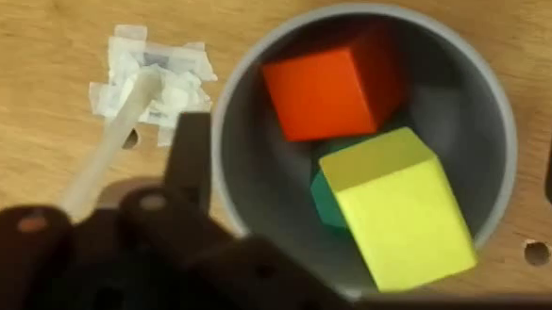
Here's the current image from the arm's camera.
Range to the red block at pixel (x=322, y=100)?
approximately 21.2 centimeters

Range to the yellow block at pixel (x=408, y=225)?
approximately 19.1 centimeters

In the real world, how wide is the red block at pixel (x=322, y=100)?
approximately 3.0 centimeters

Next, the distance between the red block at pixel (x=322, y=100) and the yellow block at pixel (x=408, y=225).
approximately 4.5 centimeters

